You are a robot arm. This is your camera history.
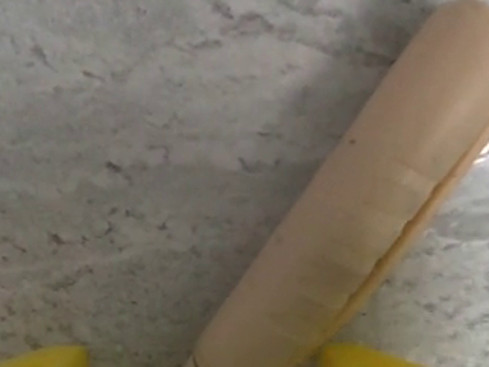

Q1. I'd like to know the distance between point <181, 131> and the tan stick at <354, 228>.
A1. 0.026 m

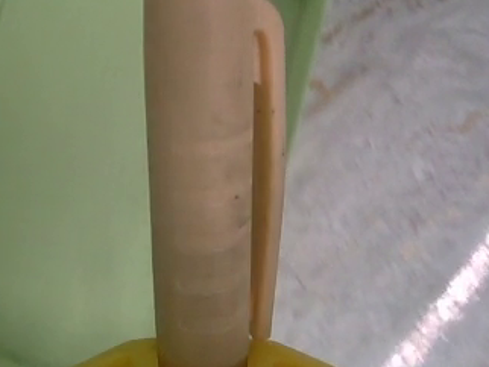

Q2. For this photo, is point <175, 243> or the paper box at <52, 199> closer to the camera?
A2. point <175, 243>

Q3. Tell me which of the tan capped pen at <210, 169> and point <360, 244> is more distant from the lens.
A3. point <360, 244>

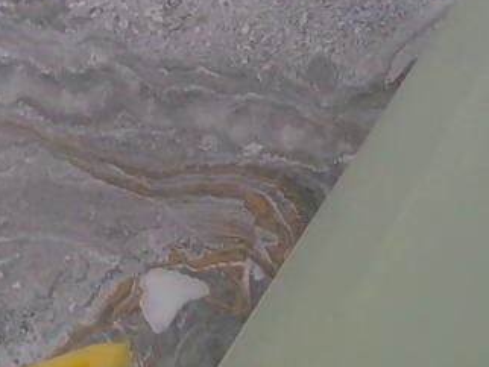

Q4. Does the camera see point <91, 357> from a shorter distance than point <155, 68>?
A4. yep

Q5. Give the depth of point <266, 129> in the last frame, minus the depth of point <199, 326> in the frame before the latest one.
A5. 0.131 m

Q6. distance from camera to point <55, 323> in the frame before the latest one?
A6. 0.194 m

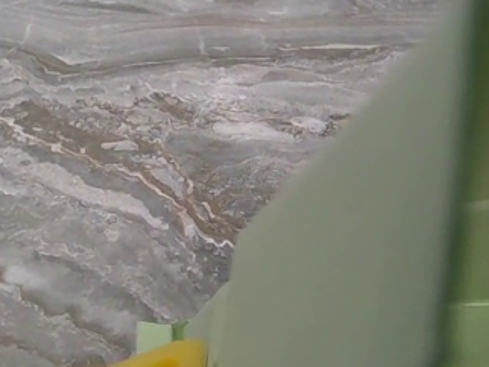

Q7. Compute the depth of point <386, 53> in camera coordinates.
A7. 0.368 m

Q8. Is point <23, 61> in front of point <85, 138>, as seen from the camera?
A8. nope

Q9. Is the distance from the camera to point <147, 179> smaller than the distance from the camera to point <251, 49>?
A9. yep

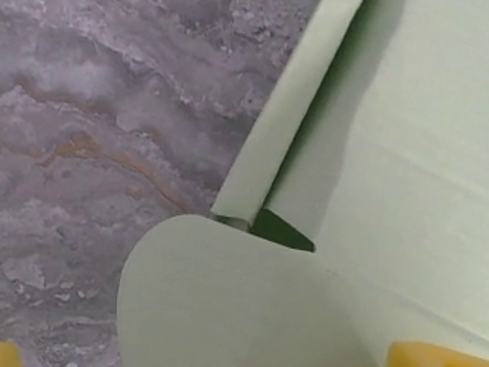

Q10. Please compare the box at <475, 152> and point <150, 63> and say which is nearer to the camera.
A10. the box at <475, 152>

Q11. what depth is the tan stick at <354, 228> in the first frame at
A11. 0.074 m

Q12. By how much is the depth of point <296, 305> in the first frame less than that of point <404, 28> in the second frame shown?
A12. 0.130 m

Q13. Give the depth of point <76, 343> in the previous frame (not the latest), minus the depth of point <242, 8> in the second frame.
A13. 0.115 m

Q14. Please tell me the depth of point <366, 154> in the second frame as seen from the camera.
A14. 0.205 m

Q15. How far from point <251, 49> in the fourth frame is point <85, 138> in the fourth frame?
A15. 0.130 m

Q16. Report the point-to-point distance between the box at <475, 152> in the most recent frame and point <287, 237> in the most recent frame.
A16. 0.040 m

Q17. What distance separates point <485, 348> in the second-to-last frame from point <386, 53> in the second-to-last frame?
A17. 0.237 m

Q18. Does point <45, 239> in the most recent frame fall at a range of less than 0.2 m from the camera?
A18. yep

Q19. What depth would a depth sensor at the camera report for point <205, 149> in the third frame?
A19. 0.205 m

